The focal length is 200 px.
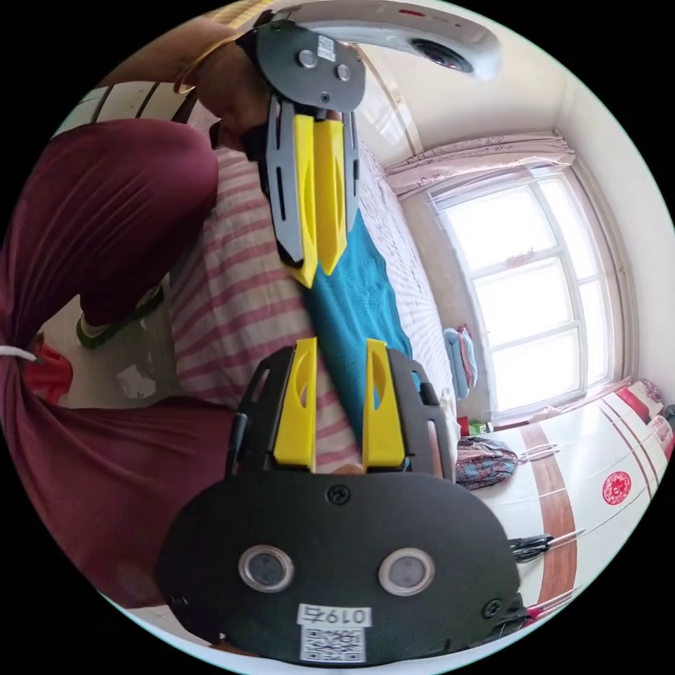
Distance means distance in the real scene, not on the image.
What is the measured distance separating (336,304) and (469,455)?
6.132ft

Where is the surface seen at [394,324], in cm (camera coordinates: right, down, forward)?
(14.1, -5.1, 50.8)

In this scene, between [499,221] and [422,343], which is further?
[499,221]

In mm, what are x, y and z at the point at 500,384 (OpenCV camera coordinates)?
(2111, 531, 2079)

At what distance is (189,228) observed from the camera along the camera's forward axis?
20.8 centimetres

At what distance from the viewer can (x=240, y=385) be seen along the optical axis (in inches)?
8.89

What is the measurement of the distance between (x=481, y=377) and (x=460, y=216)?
6.827 ft

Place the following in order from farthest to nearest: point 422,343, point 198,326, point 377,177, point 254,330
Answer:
point 377,177 > point 422,343 > point 198,326 > point 254,330

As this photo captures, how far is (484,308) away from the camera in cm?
210.8

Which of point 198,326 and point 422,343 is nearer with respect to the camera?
point 198,326

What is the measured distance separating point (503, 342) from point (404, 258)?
203.7 cm

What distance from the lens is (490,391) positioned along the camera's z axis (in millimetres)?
1979

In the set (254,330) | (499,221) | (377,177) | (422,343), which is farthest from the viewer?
(499,221)

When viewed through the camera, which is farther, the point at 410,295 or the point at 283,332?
the point at 410,295

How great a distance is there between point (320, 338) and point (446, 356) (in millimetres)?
1596

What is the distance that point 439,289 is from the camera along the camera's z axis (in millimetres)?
2105

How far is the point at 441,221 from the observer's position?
1934 mm

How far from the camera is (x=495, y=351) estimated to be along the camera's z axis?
82.42 inches

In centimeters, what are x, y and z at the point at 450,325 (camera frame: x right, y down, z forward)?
(128.6, -21.2, 210.8)

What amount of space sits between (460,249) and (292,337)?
2.664 metres

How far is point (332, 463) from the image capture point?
22.6 centimetres

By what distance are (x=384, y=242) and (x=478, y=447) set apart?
1.876 m

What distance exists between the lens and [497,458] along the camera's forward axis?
1196mm
